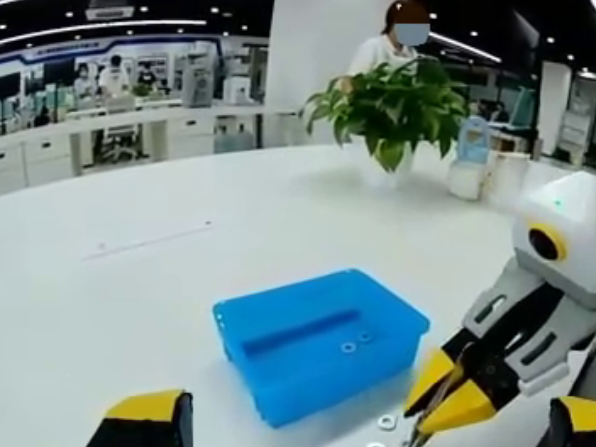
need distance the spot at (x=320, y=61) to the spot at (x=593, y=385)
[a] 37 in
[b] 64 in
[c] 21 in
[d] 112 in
d
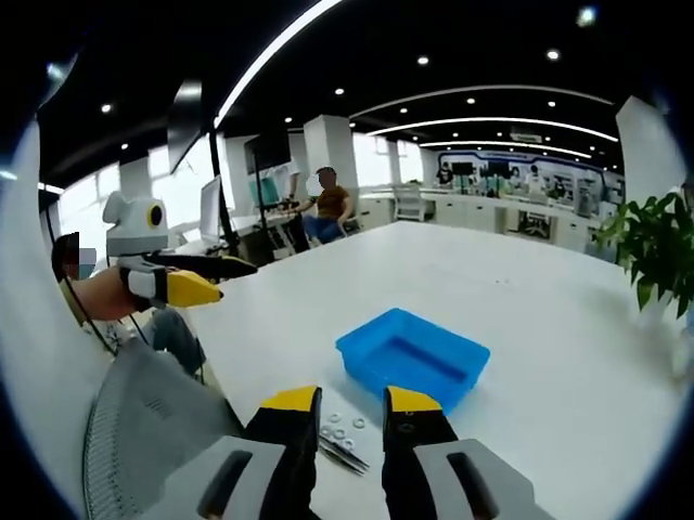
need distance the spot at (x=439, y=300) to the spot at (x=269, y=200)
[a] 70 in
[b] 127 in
a
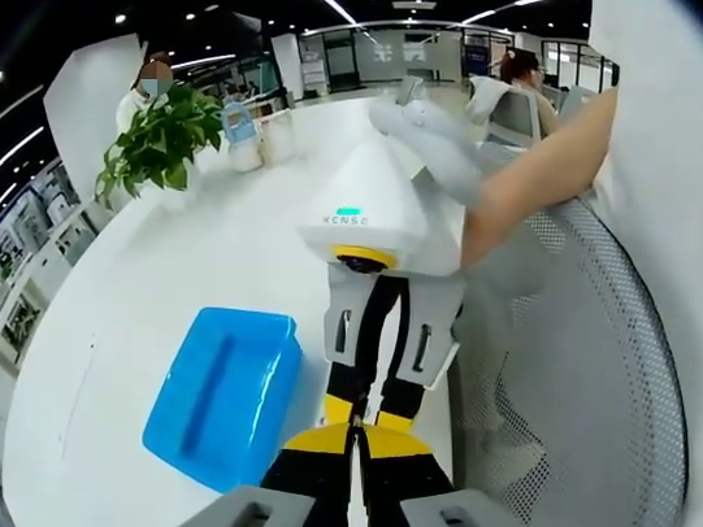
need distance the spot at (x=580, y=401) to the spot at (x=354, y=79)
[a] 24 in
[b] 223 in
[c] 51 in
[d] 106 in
b
